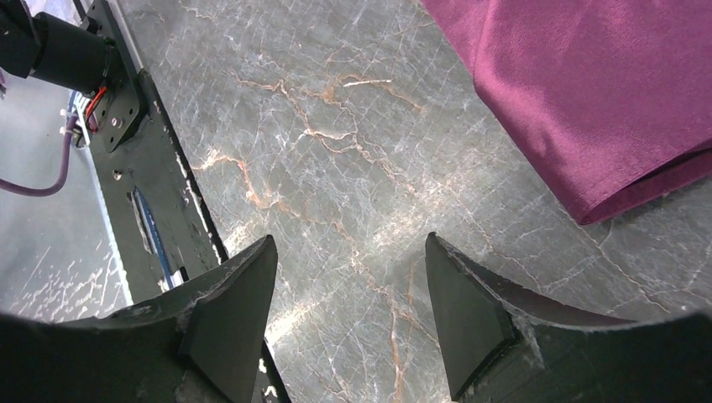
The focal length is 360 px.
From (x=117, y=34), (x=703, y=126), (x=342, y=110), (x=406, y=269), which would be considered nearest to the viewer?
(x=703, y=126)

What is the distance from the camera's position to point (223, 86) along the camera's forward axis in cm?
29.4

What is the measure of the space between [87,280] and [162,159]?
16.4 cm

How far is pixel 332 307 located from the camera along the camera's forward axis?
0.217 m

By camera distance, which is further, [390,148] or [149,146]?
[149,146]

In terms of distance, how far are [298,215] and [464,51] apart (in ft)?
0.451

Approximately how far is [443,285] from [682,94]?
0.106m

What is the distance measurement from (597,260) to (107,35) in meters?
0.490

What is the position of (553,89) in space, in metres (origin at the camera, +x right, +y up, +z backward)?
(0.083, 0.047, -0.150)

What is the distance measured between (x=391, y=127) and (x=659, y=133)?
0.121 m

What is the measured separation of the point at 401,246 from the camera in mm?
198

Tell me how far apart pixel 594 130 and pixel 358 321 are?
14.8 cm

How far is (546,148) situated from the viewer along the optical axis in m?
0.148

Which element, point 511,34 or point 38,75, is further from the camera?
point 38,75

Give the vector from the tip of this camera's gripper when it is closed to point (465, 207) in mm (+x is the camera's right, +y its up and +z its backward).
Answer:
(58, 14, -33)

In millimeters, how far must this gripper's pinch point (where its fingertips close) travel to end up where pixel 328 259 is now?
76

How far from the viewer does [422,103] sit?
0.201 metres

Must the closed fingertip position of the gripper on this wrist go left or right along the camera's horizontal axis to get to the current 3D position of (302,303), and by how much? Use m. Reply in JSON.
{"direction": "left", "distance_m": 0.031}

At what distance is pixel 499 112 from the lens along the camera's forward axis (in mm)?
165

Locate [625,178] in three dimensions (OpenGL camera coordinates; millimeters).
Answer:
(92, 8, -123)

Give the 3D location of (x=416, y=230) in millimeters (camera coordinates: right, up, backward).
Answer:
(33, -15, -195)

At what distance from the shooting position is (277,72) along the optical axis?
0.263 m

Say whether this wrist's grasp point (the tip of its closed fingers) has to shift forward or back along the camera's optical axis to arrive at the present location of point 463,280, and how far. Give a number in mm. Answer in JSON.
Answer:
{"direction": "back", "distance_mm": 51}

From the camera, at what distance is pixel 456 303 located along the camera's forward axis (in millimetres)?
106

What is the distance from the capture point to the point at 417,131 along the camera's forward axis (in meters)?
0.200

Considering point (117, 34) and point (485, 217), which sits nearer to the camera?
point (485, 217)

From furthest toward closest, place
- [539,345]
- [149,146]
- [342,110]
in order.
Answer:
[149,146] > [342,110] > [539,345]
